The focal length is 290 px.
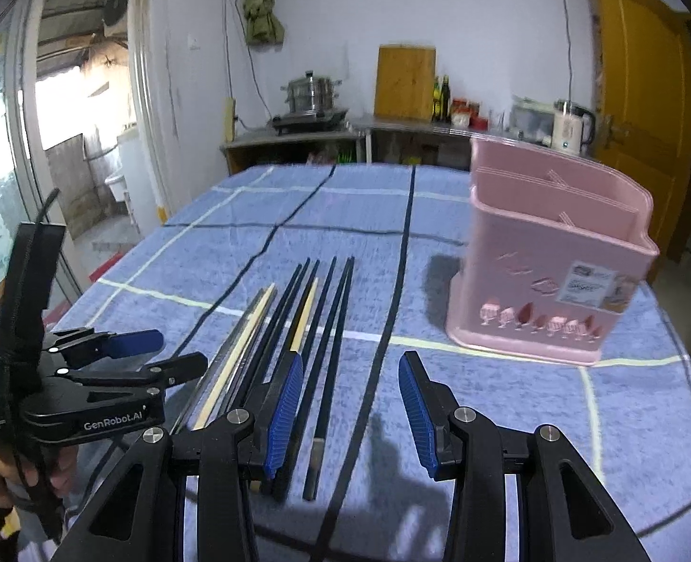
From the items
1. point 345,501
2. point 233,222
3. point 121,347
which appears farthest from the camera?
point 233,222

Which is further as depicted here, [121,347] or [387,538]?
[121,347]

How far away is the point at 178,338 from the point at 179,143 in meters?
1.207

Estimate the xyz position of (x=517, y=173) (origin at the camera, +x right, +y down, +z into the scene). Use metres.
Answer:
(0.143, -0.090, 0.201)

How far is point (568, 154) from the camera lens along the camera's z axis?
0.896 m

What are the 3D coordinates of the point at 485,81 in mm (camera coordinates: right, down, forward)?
(743, -1074, 1161)

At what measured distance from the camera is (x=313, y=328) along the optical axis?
0.762 feet

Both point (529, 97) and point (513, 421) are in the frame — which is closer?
point (513, 421)

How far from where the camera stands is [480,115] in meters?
1.281

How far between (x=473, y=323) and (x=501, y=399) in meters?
0.060

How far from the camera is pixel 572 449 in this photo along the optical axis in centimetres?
5.1

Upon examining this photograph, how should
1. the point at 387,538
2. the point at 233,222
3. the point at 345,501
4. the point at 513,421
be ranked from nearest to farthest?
the point at 387,538 → the point at 345,501 → the point at 513,421 → the point at 233,222

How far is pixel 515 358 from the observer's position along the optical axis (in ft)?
0.621

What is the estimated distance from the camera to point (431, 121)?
1.306 metres

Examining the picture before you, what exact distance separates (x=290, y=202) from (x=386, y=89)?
130.1cm

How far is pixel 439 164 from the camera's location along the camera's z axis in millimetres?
1412

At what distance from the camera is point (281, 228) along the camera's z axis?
37.3cm

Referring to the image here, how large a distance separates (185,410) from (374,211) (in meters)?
0.332

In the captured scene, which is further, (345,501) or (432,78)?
(432,78)

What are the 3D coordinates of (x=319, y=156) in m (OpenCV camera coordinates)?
(-0.122, -0.592, 1.299)

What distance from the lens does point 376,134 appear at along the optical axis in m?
1.315

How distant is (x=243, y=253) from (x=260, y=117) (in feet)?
5.124

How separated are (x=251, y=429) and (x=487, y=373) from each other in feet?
0.559
